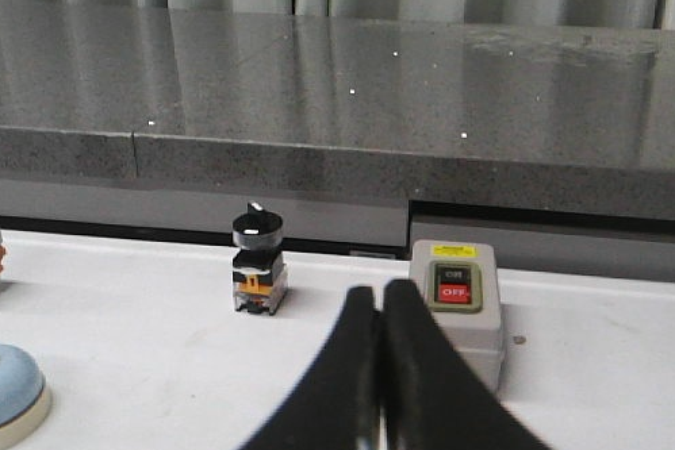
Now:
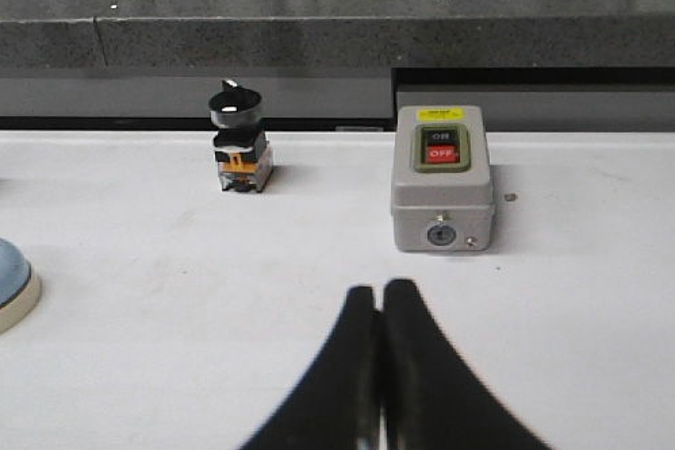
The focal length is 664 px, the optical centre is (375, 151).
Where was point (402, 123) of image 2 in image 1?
[416, 257]
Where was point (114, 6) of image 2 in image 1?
[151, 122]
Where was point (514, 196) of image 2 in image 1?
[523, 339]
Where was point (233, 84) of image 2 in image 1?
[258, 207]
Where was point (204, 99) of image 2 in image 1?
[226, 216]
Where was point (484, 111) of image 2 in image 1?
[497, 249]
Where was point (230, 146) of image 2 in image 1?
[248, 268]
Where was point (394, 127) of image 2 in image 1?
[407, 257]
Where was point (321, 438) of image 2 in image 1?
on the gripper
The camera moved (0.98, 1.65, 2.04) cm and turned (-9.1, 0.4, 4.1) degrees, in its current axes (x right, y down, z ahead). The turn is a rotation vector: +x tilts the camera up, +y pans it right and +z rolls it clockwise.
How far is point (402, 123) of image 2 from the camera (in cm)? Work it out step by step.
Match in image 1: (416, 257)
Lens distortion: small
Without the rotation = (416, 257) rotated by (9.1, -0.4, -4.1) degrees = (415, 148)
Disparity in y = 148 - 123 = 25 px
Pixels from centre = 148 - 151 = -3 px
Depth = (focal length · move down - pixels from centre · move ahead) / disparity = (664 · 1.65 - (-3) · 2.04) / 25 = (1095.6 - (-6.12)) / 25 = 1101.72 / 25 = 44.1 cm
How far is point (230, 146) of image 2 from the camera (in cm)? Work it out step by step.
Match in image 1: (248, 268)
Lens distortion: small
Without the rotation = (248, 268) rotated by (9.1, -0.4, -4.1) degrees = (250, 170)
Disparity in y = 170 - 146 = 24 px
Pixels from centre = 170 - 151 = 19 px
Depth = (focal length · move down - pixels from centre · move ahead) / disparity = (664 · 1.65 - 19 · 2.04) / 24 = (1095.6 - 38.76) / 24 = 1056.84 / 24 = 44.0 cm
